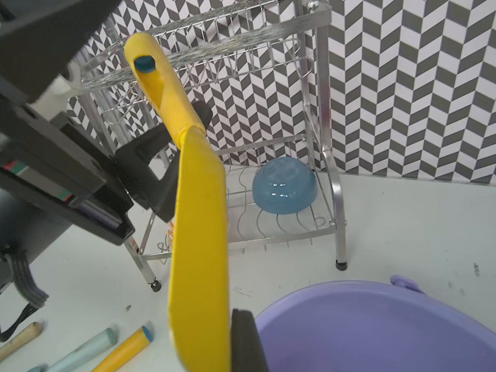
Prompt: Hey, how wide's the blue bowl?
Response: 10.5 cm, roughly.

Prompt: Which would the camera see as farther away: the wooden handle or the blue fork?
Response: The wooden handle is the more distant one.

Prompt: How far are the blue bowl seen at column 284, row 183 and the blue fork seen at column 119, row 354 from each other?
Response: Just about 33.9 cm.

